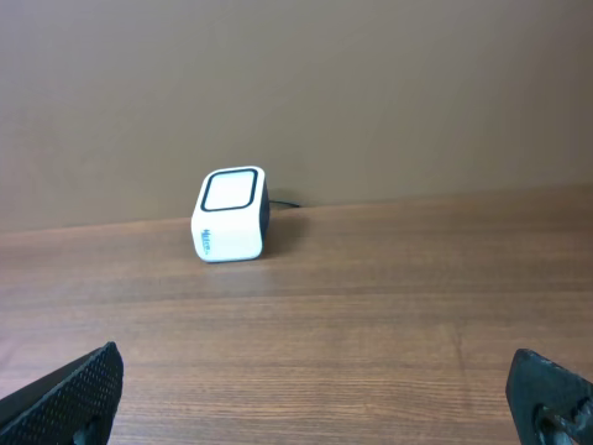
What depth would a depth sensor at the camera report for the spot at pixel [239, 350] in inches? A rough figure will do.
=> 15
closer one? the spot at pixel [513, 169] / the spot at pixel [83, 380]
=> spot at pixel [83, 380]
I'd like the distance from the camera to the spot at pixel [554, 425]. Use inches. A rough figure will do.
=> 3
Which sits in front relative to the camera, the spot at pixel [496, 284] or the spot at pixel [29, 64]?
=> spot at pixel [496, 284]
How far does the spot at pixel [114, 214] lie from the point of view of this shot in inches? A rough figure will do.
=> 28
